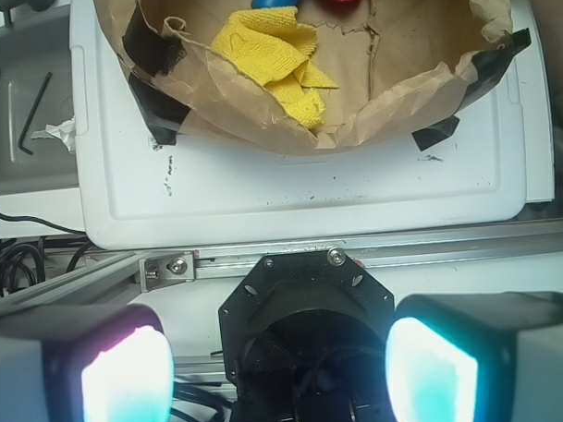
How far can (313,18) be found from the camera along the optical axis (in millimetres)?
257

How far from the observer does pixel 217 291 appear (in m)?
0.267

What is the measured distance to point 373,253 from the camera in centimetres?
26.1

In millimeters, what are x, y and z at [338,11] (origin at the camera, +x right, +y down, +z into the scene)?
(50, -172, 258)

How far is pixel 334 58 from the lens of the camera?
255 millimetres

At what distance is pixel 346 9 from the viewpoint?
0.846 feet

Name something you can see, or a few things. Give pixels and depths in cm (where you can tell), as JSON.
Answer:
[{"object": "white tray", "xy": [291, 189]}, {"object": "aluminium rail", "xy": [374, 253], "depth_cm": 26.1}]

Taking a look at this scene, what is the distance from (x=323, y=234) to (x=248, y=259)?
0.067 m

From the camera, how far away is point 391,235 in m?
0.262

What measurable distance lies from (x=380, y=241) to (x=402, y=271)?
3.3 cm

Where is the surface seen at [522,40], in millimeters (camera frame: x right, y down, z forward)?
(112, -79, 132)

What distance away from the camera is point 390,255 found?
0.261m

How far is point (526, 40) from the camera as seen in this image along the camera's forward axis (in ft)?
0.433
